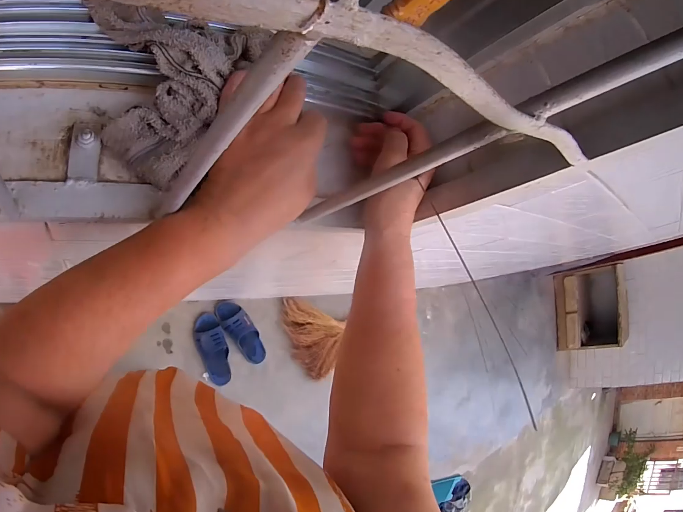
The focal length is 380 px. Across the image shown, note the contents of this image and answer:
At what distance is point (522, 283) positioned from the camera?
8.811 feet

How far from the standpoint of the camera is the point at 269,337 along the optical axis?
139.0 centimetres

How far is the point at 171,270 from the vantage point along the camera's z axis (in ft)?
0.717

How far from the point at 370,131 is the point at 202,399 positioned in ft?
1.078

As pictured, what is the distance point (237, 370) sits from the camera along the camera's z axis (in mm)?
1309

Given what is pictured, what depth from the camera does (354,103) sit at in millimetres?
376

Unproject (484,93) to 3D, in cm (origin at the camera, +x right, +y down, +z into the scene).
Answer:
(5.9, -6.2, 13.0)

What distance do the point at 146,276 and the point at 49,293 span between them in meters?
0.071

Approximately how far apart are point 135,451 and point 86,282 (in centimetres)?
11.1

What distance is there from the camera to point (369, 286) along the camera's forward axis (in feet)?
1.070

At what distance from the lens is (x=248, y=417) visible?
33.8 cm

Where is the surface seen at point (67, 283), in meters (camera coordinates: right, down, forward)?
(-0.175, 0.018, 0.194)

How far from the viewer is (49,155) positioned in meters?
0.204

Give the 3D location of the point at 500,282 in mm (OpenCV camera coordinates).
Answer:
(1101, 174, 2409)

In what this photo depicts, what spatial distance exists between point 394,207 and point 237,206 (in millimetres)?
140

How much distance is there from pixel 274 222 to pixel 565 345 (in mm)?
3857

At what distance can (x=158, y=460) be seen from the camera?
0.169m
